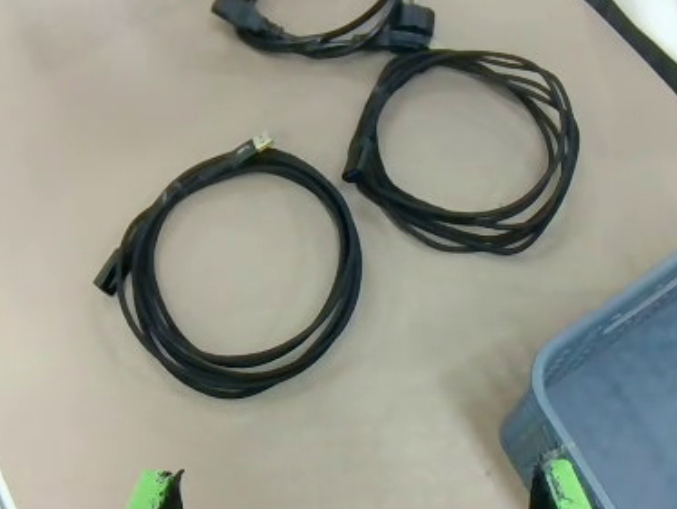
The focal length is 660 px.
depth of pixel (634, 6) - 0.495 m
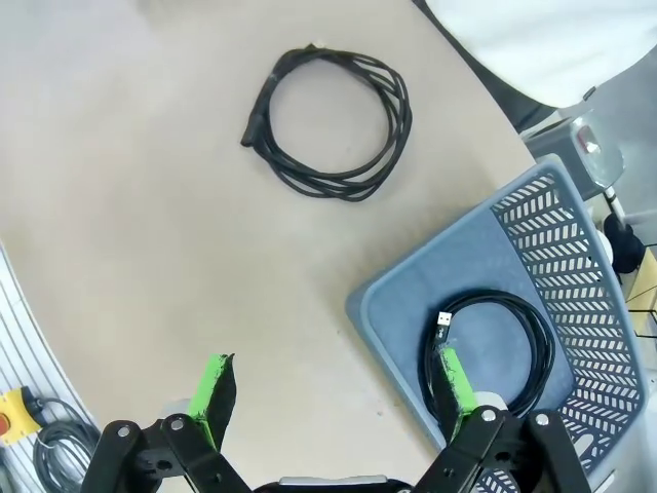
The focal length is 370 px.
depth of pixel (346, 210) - 0.373 m
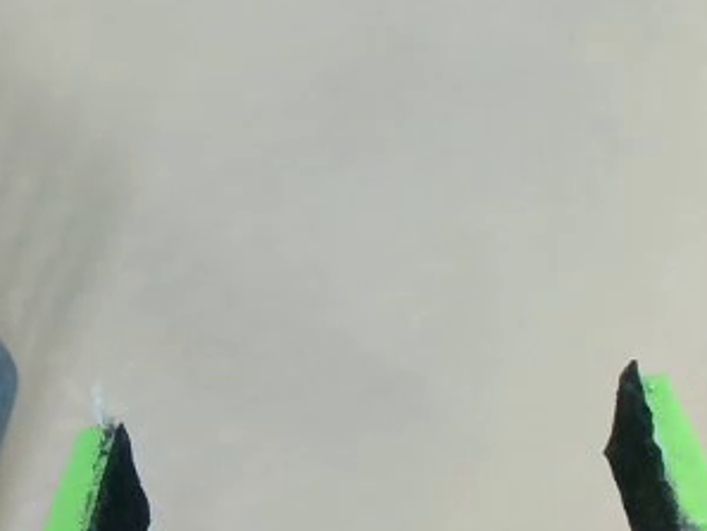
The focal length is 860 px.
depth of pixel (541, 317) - 0.307 m
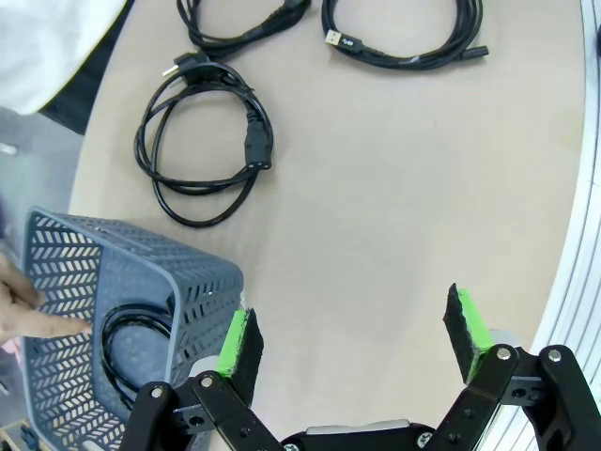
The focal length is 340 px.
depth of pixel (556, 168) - 0.261 m
